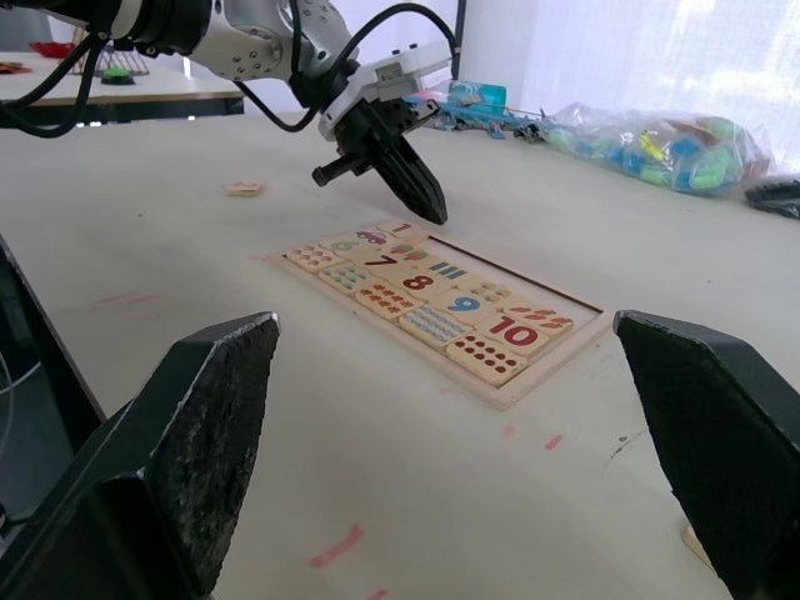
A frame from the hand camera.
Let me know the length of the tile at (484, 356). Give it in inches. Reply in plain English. I'd guess 1.4 inches.
